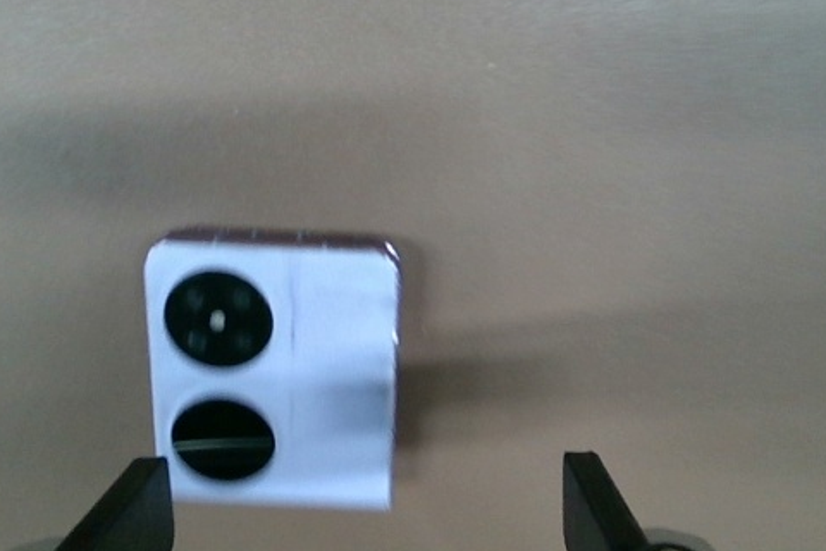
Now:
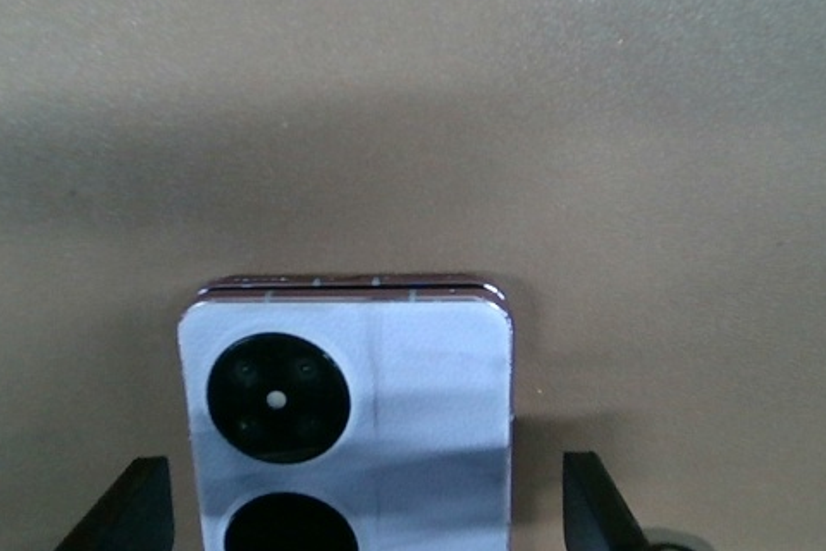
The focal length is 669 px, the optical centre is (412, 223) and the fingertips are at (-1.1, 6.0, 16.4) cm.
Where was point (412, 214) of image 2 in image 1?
[332, 186]
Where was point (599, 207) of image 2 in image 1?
[493, 189]
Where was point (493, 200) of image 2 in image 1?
[395, 179]
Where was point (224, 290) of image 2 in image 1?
[181, 235]
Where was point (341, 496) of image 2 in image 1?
[264, 400]
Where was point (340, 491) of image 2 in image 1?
[263, 396]
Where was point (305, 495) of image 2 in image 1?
[236, 397]
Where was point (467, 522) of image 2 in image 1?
[360, 427]
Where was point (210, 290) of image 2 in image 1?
[170, 234]
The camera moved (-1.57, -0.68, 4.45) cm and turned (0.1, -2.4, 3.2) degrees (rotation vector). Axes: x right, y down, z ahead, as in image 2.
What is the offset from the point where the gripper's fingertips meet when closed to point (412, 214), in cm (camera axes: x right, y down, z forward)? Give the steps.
Match in image 1: (332, 186)
Lens distortion: small
With the camera's turn undone = (332, 186) rotated by (-0.1, 2.4, -3.2) degrees = (358, 191)
Disparity in x = 358 − 412 = -54 px
Pixels from centre = 358 − 412 = -54 px
Depth = (focal length × move right − pixels from centre × move ahead) / disparity = (669 × (-1.57) − (-54) × 4.45) / (-54) = (-1050.33 − (-240.3)) / (-54) = -810.03 / (-54) = 15.0 cm
Right of the camera = (x − centre x) × depth / focal length = (412 − 412) × 15.0 / 669 = 0.0 cm
Down from the camera = (y − centre y) × depth / focal length = (214 − 223) × 15.0 / 669 = -0.2 cm
From the fingertips = (right, down, depth) − fingertips = (0.0, -0.2, 15.0) − (-1.1, 6.0, 16.4) = (1.1, -6.2, -1.4) cm
Would closing now pinch that exact spot? no
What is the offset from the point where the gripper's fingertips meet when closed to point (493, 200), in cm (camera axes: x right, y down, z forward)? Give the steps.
Match in image 1: (395, 179)
Lens distortion: small
With the camera's turn undone = (395, 179) rotated by (-0.1, 2.4, -3.2) degrees = (421, 180)
Disparity in x = 421 − 493 = -72 px
Pixels from centre = 421 − 412 = 9 px
Depth = (focal length × move right − pixels from centre × move ahead) / disparity = (669 × (-1.57) − 9 × 4.45) / (-72) = (-1050.33 − 40.05) / (-72) = -1090.38 / (-72) = 15.1 cm
Right of the camera = (x − centre x) × depth / focal length = (493 − 412) × 15.1 / 669 = 1.8 cm
Down from the camera = (y − centre y) × depth / focal length = (200 − 223) × 15.1 / 669 = -0.5 cm
From the fingertips = (right, down, depth) − fingertips = (1.8, -0.5, 15.1) − (-1.1, 6.0, 16.4) = (2.9, -6.5, -1.3) cm
Would closing now pinch that exact spot? no
